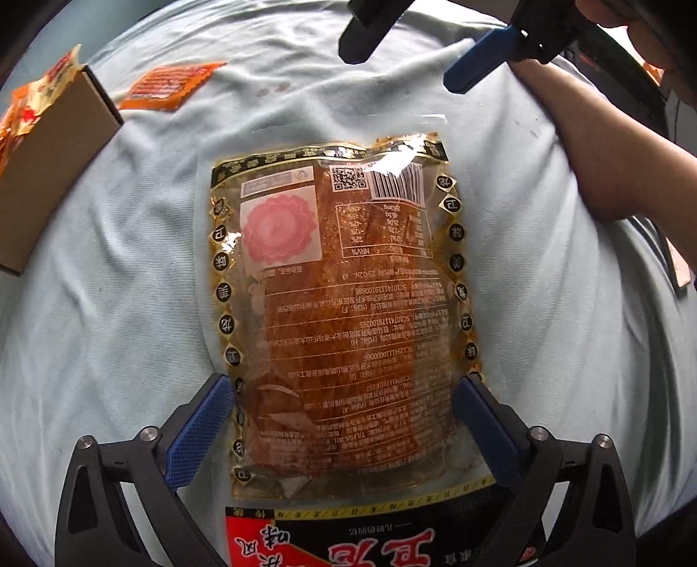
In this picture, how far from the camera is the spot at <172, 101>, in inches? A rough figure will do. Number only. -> 5
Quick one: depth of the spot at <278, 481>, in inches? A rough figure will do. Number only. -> 3
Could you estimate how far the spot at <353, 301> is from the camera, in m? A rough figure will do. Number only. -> 0.10
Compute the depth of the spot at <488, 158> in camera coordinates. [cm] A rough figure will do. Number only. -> 13
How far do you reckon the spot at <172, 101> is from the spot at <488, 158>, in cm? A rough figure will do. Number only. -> 23
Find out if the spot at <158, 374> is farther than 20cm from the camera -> no
